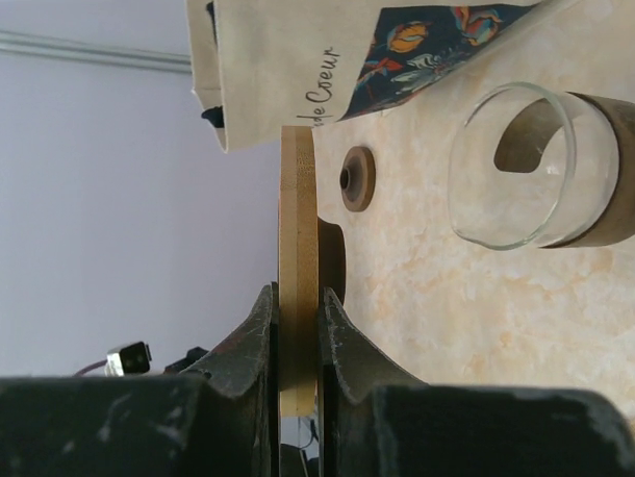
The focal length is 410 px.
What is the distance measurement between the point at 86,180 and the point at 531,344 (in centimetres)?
84.0

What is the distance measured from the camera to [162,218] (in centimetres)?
86.8

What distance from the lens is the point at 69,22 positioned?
73.9 centimetres

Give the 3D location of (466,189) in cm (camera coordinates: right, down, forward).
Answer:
(7.6, -2.5, 20.9)

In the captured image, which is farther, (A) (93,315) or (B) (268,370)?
(A) (93,315)

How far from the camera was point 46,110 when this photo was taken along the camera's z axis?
80.5 cm

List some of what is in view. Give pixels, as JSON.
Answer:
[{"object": "clear glass cup", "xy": [465, 183]}]

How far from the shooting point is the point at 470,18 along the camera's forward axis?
27.7 cm

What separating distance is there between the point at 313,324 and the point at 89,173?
87.4 cm

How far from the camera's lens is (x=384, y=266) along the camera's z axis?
557mm

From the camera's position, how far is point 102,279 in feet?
2.717

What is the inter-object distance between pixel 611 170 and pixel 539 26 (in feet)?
0.717

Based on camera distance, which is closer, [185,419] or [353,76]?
[185,419]

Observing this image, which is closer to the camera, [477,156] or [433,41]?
[477,156]

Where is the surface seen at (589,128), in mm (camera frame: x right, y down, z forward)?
(105, -42, 157)

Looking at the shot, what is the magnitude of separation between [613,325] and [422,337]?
0.229 meters

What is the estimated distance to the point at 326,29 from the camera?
10.28 inches

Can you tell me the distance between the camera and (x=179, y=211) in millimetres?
879
